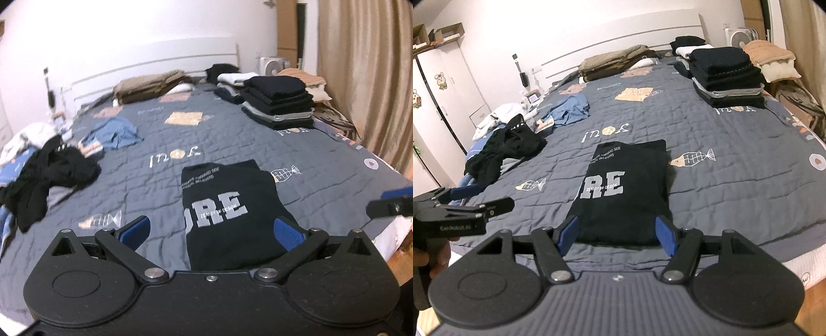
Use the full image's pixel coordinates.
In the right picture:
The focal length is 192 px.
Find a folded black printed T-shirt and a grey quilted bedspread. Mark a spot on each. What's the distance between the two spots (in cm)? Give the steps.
Folded black printed T-shirt: at (624, 191), depth ≈ 44.5 cm
Grey quilted bedspread: at (710, 186), depth ≈ 42.7 cm
Gap across the image ≈ 20.8 cm
Depth gap = 44.5 - 42.7 = 1.8 cm
Straight-line distance = sqrt(gap across the image^2 + depth gap^2) = sqrt(20.8^2 + 1.8^2) = 20.9 cm
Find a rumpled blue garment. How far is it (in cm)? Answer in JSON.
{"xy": [570, 109], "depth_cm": 101.6}
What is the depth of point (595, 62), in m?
1.464
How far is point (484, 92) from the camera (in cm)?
206.8
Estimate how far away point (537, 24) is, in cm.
147.8
